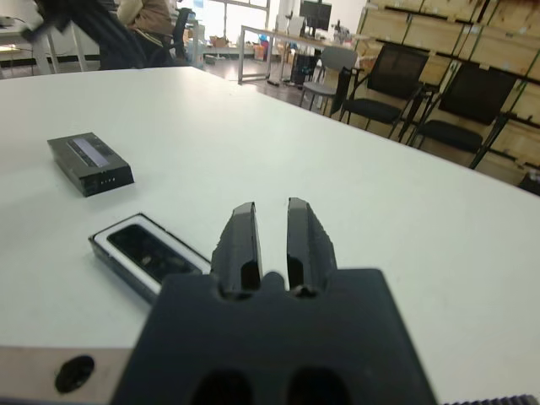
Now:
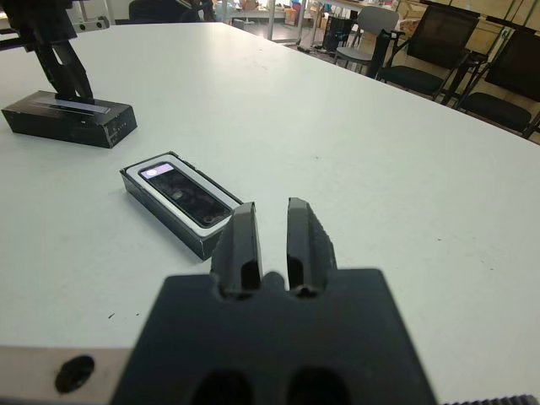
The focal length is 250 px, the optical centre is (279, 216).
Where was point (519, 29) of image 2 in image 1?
[465, 63]
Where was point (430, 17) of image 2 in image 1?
[386, 55]
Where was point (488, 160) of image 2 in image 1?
[439, 196]
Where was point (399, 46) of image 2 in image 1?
[360, 81]
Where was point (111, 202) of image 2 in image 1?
[79, 268]
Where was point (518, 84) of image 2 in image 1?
[468, 111]
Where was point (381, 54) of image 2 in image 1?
[344, 88]
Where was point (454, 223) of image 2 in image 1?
[410, 263]
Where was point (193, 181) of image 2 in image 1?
[162, 243]
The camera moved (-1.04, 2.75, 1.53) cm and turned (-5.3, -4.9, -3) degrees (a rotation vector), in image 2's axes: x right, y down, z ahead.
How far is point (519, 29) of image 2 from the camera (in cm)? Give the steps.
Match in image 1: (465, 63)
Lens distortion: too large to triangulate
Depth ≈ 178.4 cm
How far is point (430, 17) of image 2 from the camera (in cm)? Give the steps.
Match in image 1: (386, 55)
Lens distortion: small
Corrected for the turn = (386, 55) rotated by (5.3, 4.9, 3) degrees = (431, 19)
Shift in y = 19 - 17 = 2 px, too small to triangulate
Depth ≈ 206.9 cm
